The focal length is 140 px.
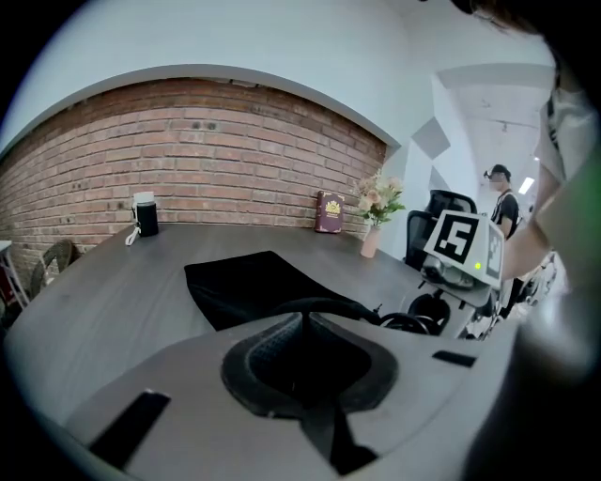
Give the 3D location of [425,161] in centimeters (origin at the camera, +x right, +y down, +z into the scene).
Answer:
(90.4, -58.4, 76.1)

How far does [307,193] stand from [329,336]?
742 mm

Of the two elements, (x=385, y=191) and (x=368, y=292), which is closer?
(x=368, y=292)

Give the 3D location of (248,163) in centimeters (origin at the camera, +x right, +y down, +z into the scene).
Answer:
(-25.0, -35.3, 58.3)

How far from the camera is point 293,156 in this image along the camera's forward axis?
65.0 cm

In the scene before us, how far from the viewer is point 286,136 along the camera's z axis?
59.9 cm

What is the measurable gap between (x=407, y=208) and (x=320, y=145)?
70.0cm

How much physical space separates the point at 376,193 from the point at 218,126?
2.295 ft

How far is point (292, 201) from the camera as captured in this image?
2.407ft

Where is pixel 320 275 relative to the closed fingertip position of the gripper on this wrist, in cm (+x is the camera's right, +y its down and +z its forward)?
(4.0, 4.1, 25.9)

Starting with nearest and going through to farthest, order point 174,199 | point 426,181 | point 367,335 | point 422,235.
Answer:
1. point 367,335
2. point 174,199
3. point 422,235
4. point 426,181

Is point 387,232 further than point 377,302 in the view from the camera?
Yes

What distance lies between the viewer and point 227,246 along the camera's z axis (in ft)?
1.40

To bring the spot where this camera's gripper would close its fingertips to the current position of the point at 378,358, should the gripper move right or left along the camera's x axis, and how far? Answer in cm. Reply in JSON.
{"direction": "right", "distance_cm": 2.5}

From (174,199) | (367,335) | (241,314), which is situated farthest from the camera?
(174,199)

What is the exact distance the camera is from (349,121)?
67.9cm

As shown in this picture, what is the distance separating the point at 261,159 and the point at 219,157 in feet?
0.63

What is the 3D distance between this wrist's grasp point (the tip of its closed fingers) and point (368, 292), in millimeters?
280

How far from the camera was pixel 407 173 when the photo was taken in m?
0.74

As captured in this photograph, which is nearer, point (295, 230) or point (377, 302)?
point (377, 302)

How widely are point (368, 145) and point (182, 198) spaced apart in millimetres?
1108

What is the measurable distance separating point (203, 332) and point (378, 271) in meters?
0.50

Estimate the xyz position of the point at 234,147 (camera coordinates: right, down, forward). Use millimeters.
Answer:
(-305, -414, 531)

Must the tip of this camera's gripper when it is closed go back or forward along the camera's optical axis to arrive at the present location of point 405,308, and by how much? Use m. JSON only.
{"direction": "forward", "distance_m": 0.167}

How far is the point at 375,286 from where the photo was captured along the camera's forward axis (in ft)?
1.17

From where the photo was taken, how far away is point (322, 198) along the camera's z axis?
742 millimetres

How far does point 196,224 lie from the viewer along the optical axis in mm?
560
